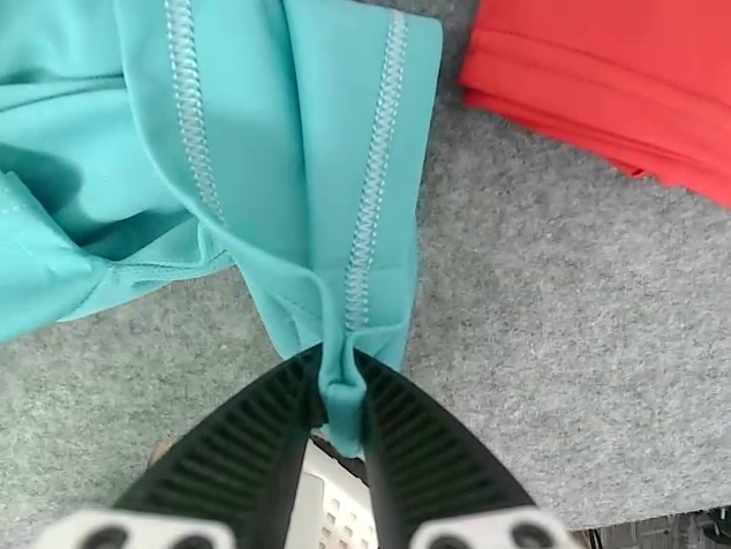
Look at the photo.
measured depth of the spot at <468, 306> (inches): 8.2
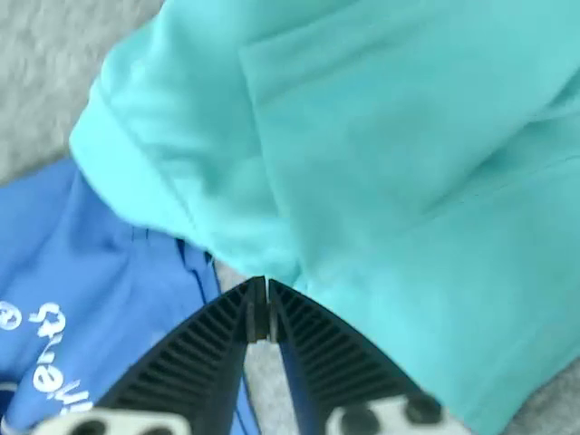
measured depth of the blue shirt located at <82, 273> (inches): 6.7
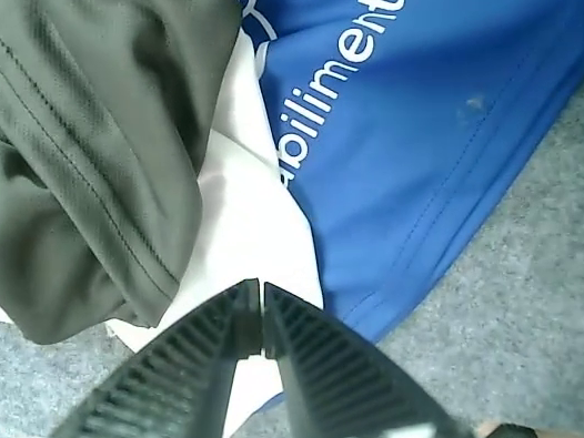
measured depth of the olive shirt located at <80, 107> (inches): 6.9
